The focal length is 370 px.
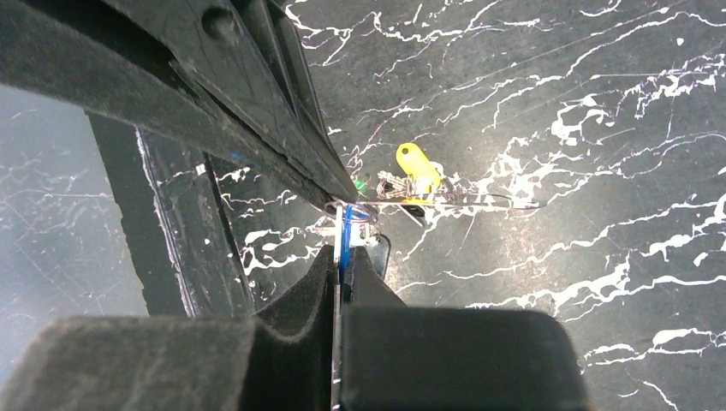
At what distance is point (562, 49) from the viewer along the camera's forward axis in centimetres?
29.6

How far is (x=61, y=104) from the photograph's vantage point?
0.419m

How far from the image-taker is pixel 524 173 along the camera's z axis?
1.007 feet

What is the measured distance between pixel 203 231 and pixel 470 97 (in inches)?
11.41

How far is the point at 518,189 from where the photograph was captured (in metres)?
0.308

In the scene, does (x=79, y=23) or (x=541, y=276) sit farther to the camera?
(x=541, y=276)

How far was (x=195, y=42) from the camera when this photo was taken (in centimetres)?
9.0

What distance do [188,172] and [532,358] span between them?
0.406 metres

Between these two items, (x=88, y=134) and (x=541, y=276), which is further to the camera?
(x=88, y=134)

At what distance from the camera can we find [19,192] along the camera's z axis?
44.0 centimetres

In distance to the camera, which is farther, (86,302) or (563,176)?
(86,302)

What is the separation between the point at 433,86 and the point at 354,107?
7.2cm

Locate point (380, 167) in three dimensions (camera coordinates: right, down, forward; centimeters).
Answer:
(1.5, -3.8, 33.5)

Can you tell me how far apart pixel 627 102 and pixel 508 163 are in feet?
0.325

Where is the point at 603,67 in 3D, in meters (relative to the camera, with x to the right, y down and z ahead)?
(0.189, -0.112, 0.290)

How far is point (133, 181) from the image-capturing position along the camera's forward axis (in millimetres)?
398

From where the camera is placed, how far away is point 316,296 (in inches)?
3.53

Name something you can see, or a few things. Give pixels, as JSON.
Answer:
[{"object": "keys", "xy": [418, 169]}]
